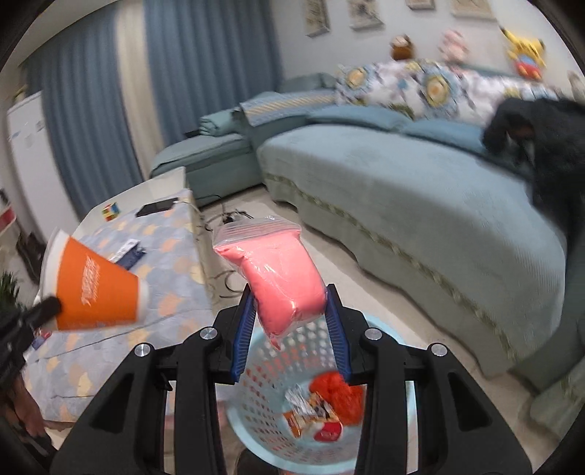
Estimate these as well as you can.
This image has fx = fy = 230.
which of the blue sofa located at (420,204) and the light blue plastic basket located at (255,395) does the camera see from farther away the blue sofa
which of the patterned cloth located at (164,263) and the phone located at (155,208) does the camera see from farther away the phone
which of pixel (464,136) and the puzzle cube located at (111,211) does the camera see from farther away the puzzle cube located at (111,211)
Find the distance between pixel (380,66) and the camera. ~94.5 centimeters
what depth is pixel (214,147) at ~132.2 centimeters
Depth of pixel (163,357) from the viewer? ~6.6 centimeters
